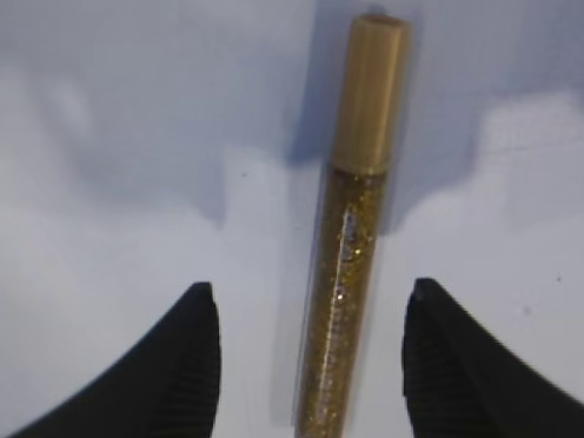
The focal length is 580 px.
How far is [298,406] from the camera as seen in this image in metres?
0.172

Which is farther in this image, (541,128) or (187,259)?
(187,259)

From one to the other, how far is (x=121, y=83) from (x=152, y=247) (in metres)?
0.046

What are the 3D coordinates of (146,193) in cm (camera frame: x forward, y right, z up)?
(15.2, -3.8, 0.7)

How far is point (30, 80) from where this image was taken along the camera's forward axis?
0.141m

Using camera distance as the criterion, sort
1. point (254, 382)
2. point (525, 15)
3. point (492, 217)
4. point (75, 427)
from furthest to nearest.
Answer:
point (254, 382), point (492, 217), point (525, 15), point (75, 427)

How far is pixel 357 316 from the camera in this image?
5.96 inches

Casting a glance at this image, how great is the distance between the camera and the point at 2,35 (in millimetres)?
136

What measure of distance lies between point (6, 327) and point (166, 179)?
77 mm

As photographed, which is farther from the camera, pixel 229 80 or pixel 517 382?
pixel 229 80

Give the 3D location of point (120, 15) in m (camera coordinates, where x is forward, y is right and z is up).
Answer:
(0.129, -0.038, 0.046)

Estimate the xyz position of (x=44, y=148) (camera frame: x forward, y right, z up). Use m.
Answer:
(0.150, -0.063, 0.018)

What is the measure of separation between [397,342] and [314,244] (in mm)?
39

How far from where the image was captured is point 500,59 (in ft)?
0.400

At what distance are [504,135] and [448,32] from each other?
1.09 inches

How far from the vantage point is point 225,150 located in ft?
0.468

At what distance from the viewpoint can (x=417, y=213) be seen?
0.470 feet

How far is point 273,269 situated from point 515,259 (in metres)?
0.063

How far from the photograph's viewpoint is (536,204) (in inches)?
5.43

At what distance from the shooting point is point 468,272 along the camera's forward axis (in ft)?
0.495

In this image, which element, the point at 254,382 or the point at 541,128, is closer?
the point at 541,128

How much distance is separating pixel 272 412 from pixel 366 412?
0.029 m

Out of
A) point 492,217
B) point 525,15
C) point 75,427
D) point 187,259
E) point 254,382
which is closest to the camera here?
point 75,427
